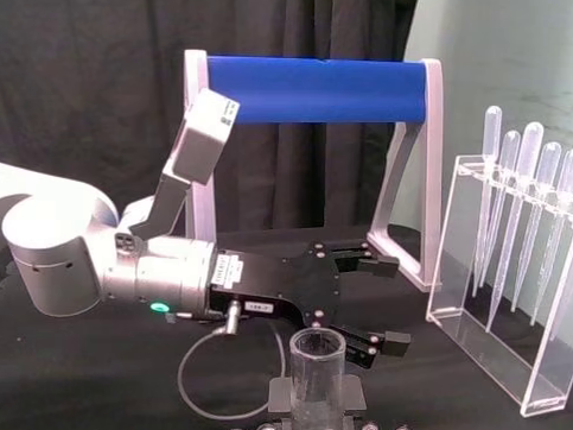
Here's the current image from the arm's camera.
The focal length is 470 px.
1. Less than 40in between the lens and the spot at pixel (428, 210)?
yep
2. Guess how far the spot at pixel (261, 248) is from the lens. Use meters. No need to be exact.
I'd estimate 0.70m.
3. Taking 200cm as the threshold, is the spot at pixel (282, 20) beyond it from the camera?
nope
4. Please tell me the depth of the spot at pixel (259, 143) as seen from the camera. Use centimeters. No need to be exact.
That's 109cm.
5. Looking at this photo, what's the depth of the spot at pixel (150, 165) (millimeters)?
Somewhere near 1265mm.
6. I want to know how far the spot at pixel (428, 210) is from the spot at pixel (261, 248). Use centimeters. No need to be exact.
My estimate is 25cm.
